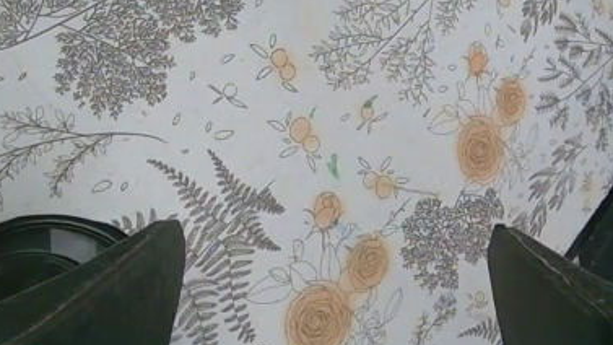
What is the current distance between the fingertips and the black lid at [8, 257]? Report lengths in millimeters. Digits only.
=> 158
